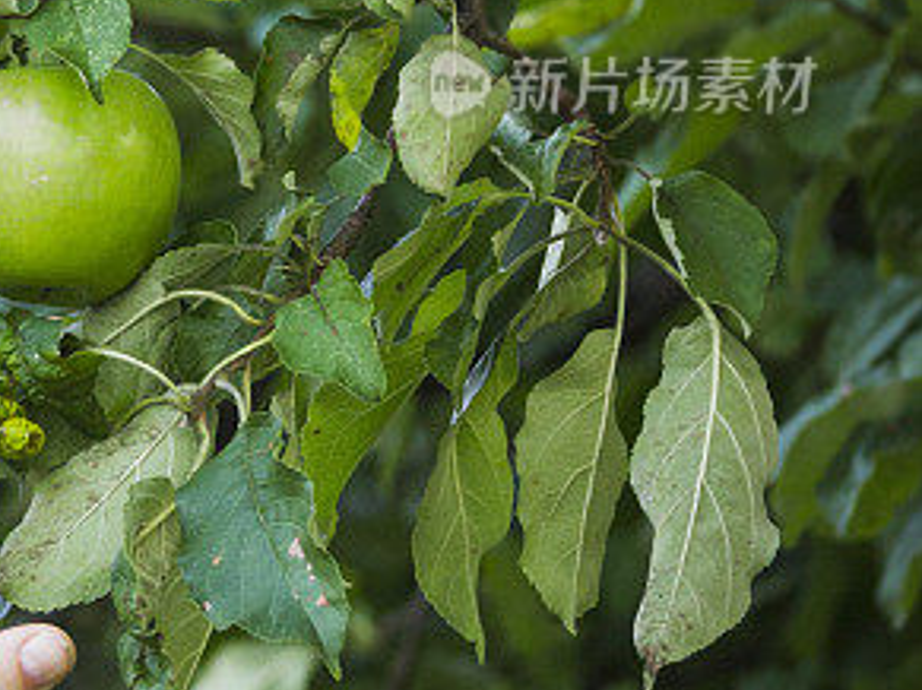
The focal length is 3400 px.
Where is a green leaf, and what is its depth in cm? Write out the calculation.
Location: (701, 492)
Edge pixels: (689, 653), (714, 314)
Size in the image = √((714 − 689)² + (653 − 314)²) = 340 px
Physical size ≈ 9.1 cm
Distance from the camera = focal length × physical size ÷ size in the image = 3400 × 9.1 ÷ 340 = 91.0 cm
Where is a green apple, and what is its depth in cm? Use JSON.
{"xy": [55, 181], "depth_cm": 94.8}
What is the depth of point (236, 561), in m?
0.867
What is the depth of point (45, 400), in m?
0.921
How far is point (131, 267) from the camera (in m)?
0.982
